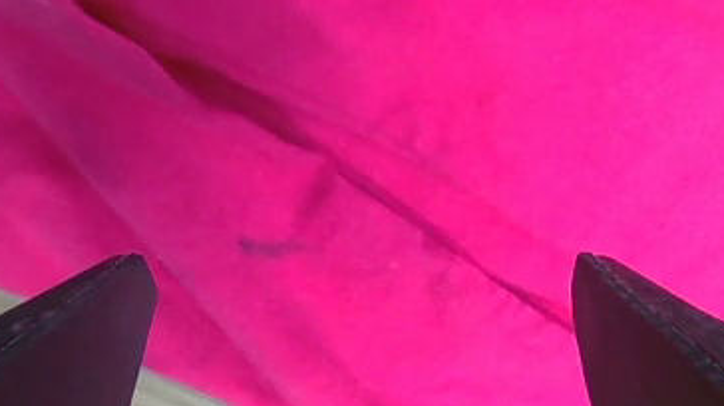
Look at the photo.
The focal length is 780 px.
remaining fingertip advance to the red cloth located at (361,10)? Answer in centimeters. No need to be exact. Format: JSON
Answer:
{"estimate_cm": 7}
